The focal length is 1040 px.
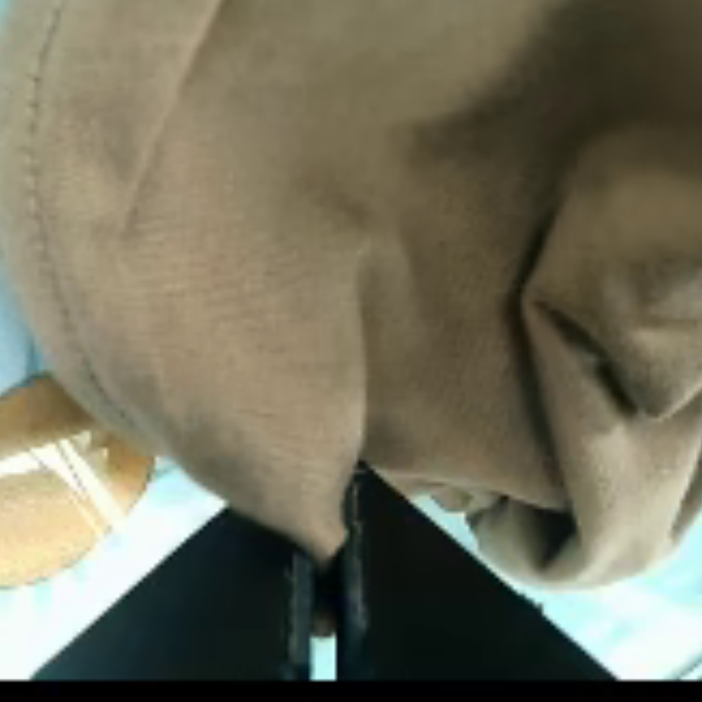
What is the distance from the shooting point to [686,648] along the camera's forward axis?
1.533 ft

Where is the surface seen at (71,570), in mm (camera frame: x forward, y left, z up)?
(170, 46, -36)

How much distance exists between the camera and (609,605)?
14.63 inches

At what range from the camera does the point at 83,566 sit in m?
0.17

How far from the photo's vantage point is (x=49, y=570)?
166 millimetres

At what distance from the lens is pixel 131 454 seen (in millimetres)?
167

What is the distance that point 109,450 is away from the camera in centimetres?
16.3

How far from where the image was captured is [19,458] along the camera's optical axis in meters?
0.15

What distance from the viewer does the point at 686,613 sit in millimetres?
443

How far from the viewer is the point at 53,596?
0.17 meters
